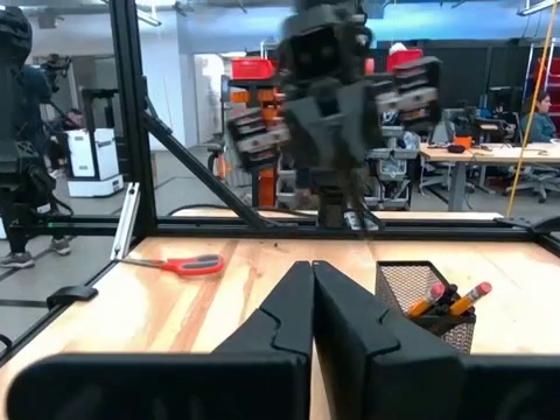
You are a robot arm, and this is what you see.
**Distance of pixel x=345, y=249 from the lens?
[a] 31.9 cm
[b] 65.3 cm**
b

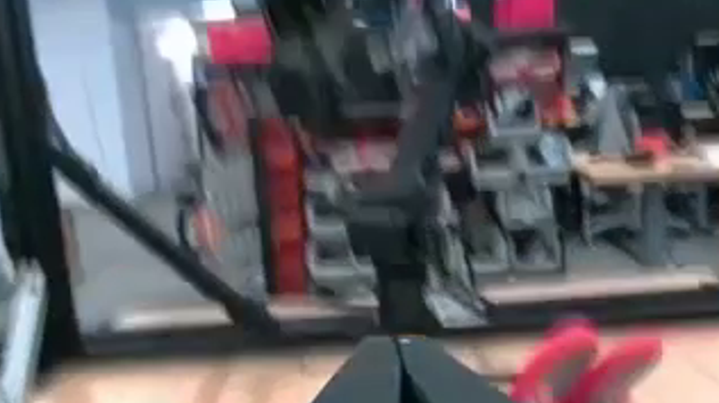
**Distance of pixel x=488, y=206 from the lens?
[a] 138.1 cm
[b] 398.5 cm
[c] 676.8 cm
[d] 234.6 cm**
d

